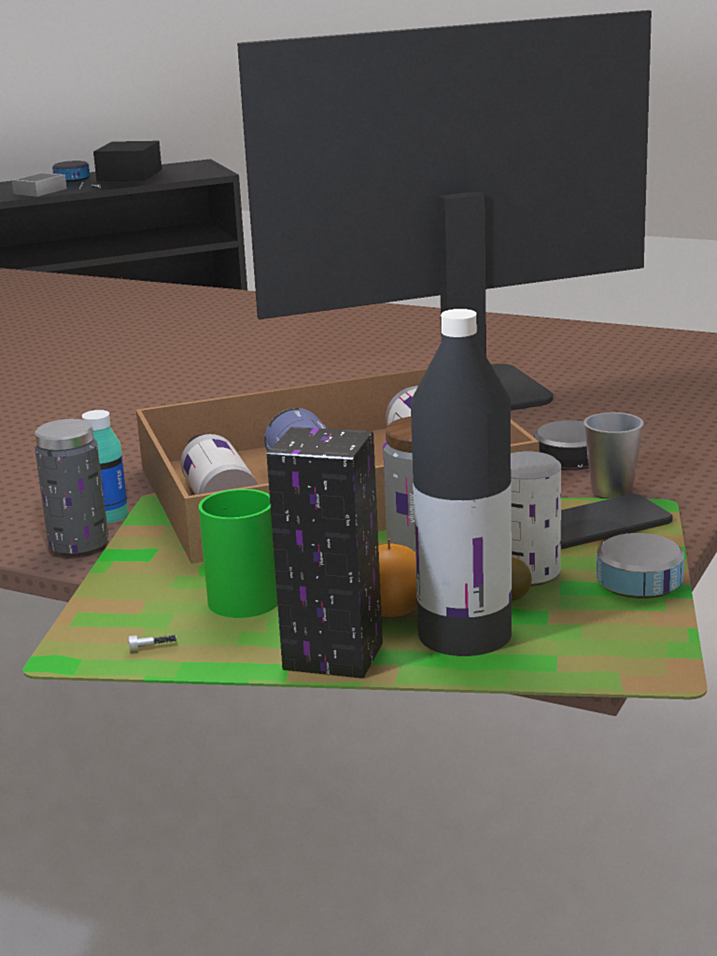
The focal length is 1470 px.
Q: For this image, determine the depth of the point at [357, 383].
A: Approx. 186 centimeters.
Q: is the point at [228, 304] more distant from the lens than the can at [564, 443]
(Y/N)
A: Y.
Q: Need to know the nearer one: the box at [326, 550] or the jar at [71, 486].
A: The box.
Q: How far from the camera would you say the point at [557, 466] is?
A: Approx. 144 centimeters.
